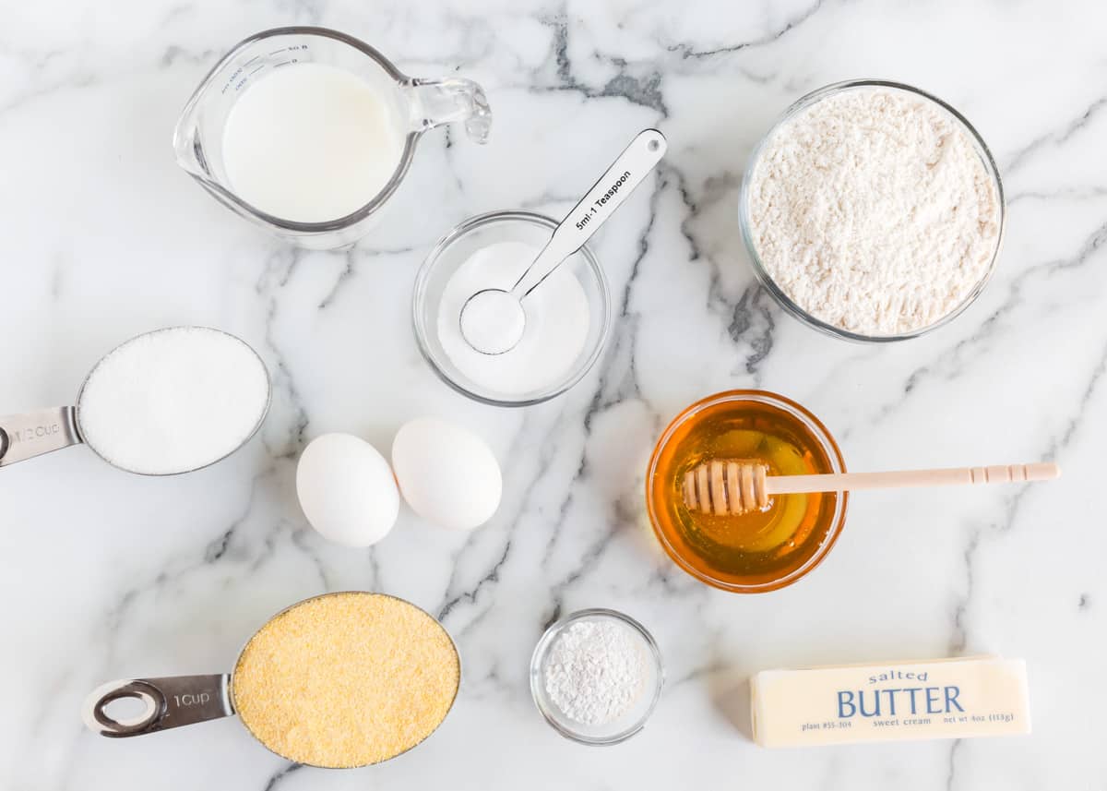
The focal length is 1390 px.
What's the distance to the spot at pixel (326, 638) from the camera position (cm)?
59.5 centimeters

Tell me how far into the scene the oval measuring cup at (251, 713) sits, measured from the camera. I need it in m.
0.592 meters

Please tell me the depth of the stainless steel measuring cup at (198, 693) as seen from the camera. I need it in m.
0.591 meters

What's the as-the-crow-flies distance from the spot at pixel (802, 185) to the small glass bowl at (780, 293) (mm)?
47 millimeters

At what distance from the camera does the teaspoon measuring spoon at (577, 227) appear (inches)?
23.7 inches

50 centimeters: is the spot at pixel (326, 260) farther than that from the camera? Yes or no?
yes

